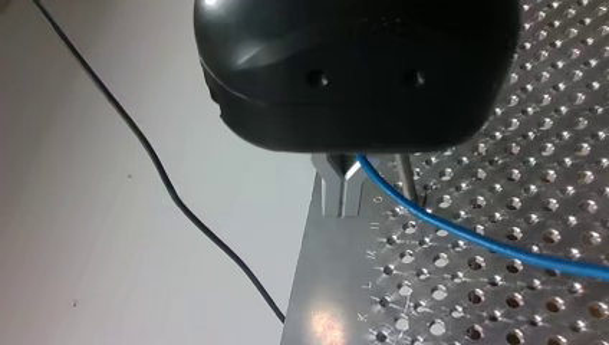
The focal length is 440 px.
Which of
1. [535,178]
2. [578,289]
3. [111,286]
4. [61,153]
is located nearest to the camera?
[578,289]

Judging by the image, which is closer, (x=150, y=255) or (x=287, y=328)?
(x=287, y=328)

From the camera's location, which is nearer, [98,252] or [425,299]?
[425,299]

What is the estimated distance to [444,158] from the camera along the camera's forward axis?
0.299 m

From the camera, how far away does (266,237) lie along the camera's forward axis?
1.022 metres

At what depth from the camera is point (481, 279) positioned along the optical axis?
254mm

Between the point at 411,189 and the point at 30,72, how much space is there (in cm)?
196.9

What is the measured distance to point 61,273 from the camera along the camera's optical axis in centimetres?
122.7

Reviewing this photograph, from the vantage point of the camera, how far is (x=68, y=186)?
138.9 centimetres

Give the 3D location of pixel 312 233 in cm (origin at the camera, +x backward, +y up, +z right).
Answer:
(-30.1, -3.3, 0.2)

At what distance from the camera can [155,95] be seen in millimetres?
1423

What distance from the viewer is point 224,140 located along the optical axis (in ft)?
4.028

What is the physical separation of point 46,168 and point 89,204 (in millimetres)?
278

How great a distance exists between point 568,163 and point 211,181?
38.90 inches

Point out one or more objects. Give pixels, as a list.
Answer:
- cable [460,233]

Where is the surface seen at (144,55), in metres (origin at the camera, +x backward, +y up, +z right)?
(-1.558, 0.465, -0.587)

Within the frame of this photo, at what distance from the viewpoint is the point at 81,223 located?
1.296 metres

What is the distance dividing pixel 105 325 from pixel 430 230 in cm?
105.6
